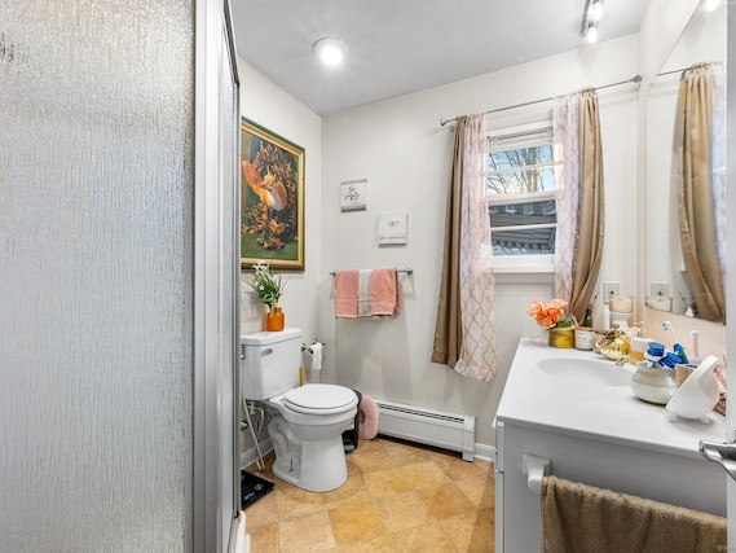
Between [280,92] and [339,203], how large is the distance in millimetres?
827

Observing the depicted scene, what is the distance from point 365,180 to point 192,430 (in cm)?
201

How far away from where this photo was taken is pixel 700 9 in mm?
1002

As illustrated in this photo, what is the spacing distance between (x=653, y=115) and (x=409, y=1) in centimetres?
119

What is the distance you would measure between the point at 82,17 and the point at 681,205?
1.61 meters

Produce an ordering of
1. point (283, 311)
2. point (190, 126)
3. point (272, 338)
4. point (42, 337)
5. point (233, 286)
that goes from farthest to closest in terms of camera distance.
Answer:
point (283, 311)
point (272, 338)
point (233, 286)
point (190, 126)
point (42, 337)

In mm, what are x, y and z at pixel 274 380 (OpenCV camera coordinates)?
(-527, 588, 1831)

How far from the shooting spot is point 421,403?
2178 mm

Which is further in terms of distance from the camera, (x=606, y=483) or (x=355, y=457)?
(x=355, y=457)

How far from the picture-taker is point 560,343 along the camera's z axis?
1587mm

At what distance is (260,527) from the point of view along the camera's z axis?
4.76 feet

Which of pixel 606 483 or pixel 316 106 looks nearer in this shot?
pixel 606 483

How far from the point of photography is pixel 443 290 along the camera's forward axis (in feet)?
6.71

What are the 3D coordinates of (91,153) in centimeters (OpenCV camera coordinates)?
(-36, -16, 43)

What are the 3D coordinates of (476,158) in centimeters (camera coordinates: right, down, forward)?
(66, -71, 194)

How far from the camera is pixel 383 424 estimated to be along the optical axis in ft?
7.22

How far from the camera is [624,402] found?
89cm

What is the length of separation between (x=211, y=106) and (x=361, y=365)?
1949mm

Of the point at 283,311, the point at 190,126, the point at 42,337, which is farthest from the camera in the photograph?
the point at 283,311

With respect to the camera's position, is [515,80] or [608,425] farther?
[515,80]

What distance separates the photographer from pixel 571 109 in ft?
5.67

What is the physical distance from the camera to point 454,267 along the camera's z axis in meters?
1.99

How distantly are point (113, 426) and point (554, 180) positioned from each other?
2.14 m
